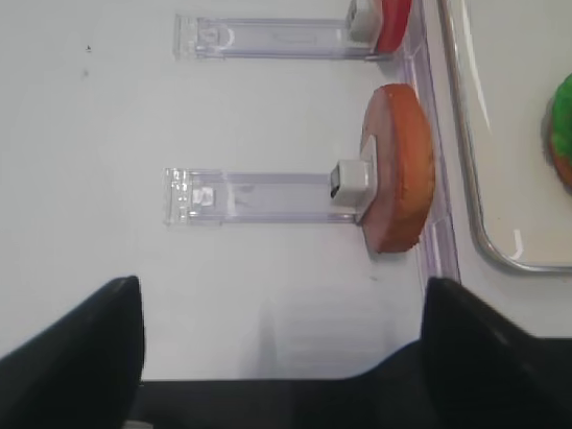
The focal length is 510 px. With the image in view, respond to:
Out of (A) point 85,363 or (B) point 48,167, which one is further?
(B) point 48,167

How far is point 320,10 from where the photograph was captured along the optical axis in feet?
1.266

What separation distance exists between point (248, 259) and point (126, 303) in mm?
217

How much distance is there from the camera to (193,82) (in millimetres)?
360

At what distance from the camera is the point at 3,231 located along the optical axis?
32.1 cm

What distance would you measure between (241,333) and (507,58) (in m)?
0.279

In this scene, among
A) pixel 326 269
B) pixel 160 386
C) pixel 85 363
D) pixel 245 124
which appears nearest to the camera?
pixel 85 363

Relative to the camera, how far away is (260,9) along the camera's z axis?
38.3 cm

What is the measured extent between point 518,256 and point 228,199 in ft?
0.631

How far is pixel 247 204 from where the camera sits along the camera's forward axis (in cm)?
33.5

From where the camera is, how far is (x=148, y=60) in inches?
14.29

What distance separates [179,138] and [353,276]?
5.84 inches

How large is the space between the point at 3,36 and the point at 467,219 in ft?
1.148

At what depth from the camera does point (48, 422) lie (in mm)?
77

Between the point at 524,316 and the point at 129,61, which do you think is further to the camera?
the point at 129,61

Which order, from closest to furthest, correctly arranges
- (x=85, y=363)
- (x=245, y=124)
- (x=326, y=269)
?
1. (x=85, y=363)
2. (x=326, y=269)
3. (x=245, y=124)

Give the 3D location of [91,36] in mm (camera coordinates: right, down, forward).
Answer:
(-142, -130, 366)

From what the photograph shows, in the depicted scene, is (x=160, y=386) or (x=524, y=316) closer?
(x=160, y=386)

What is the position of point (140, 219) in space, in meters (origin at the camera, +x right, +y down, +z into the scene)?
(-0.093, 0.003, 0.328)

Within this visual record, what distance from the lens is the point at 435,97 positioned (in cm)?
36.7

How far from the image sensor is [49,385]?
78mm

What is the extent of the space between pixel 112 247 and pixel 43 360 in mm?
250

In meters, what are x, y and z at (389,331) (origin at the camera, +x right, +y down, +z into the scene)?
(0.063, 0.071, 0.319)
